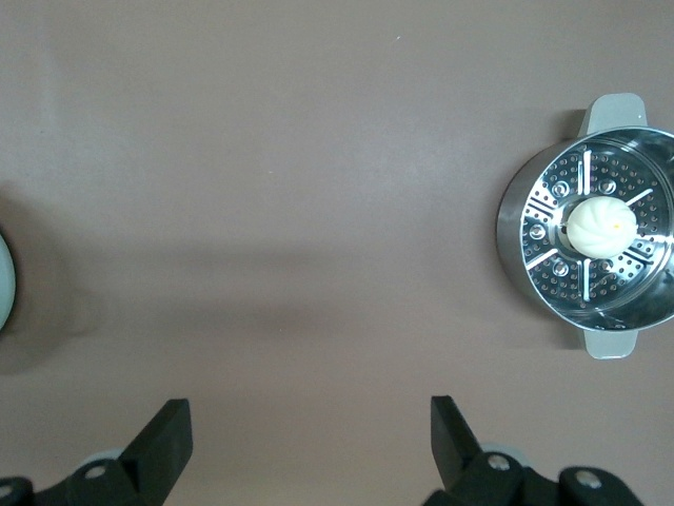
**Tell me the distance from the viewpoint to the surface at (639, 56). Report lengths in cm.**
I'd estimate 50.5 cm.

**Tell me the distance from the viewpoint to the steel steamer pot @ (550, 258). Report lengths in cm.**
I'd estimate 54.2 cm.

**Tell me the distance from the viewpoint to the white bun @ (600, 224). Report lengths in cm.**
I'd estimate 49.1 cm.

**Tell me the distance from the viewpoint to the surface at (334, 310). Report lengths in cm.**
I'd estimate 55.5 cm.

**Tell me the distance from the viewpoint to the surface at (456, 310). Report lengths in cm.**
I'd estimate 55.1 cm.

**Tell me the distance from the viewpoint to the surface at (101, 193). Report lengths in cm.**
I'd estimate 54.3 cm.

